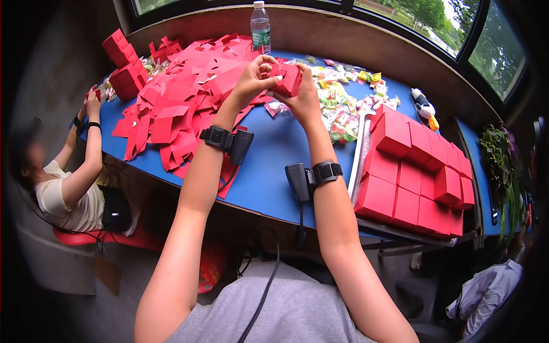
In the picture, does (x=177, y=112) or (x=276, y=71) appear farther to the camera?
(x=177, y=112)

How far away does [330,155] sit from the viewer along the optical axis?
0.30 m

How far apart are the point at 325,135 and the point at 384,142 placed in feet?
0.40

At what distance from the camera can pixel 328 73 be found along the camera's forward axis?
1.548 feet

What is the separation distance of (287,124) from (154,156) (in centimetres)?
35.3

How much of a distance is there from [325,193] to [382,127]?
18.7 cm

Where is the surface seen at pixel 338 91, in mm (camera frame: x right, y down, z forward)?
(184, -213, 475)

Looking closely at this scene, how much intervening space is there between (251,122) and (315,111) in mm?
167

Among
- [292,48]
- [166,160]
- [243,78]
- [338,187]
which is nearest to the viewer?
[338,187]

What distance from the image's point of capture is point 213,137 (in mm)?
301

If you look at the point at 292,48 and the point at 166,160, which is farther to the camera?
the point at 292,48

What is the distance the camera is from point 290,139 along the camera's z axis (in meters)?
0.40

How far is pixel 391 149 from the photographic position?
0.30 metres

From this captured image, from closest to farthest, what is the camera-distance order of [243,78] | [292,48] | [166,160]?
1. [243,78]
2. [166,160]
3. [292,48]

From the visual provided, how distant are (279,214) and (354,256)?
0.16 metres

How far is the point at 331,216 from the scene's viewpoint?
27.1 centimetres

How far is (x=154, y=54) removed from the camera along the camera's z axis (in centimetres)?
52.6

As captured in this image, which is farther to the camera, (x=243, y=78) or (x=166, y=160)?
(x=166, y=160)

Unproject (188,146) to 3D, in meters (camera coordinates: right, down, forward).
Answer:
(-0.204, -0.038, 0.370)

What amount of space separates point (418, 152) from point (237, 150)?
37.6cm

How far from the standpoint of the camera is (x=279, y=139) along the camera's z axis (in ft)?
1.31

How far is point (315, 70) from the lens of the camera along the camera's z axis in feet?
1.64

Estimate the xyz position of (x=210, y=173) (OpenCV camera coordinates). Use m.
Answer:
(-0.123, 0.020, 0.310)
